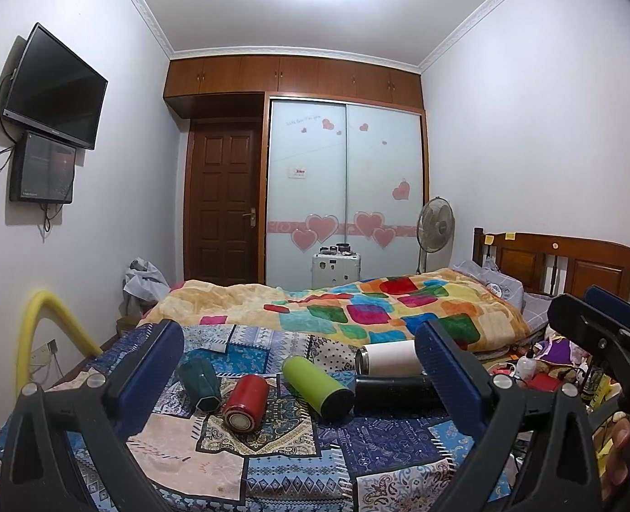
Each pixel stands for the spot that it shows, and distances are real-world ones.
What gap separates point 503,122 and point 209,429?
80.84 inches

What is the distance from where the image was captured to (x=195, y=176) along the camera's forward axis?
281.3 cm

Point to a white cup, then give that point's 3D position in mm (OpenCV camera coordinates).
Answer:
[387,359], at (145, 205, 515)

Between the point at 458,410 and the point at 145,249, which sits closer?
the point at 458,410

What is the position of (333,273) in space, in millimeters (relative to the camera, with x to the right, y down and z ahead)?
(138, 127, 2087)

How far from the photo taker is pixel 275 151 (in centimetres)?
232.8

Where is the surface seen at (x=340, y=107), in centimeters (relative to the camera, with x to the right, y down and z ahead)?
(24.9, -136.9, 233.6)

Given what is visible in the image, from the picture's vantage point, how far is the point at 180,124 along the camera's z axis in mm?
2680

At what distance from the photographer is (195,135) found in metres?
2.759

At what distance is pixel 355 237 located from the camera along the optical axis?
2477 mm

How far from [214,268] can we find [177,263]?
437 mm

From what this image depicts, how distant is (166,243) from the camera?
2583mm

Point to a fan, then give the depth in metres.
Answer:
[434,223], 1.992 metres

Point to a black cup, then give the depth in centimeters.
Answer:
(395,392), 42.0 centimeters

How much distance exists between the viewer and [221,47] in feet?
6.682

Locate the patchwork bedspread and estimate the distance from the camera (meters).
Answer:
(253, 471), 0.281 meters

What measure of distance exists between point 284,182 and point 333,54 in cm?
139.2

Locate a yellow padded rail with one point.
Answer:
[25,335]

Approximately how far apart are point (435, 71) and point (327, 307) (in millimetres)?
2455

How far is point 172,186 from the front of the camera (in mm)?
2651

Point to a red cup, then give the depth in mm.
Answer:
(246, 402), 378 mm

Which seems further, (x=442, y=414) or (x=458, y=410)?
(x=442, y=414)

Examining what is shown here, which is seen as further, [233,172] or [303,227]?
[233,172]
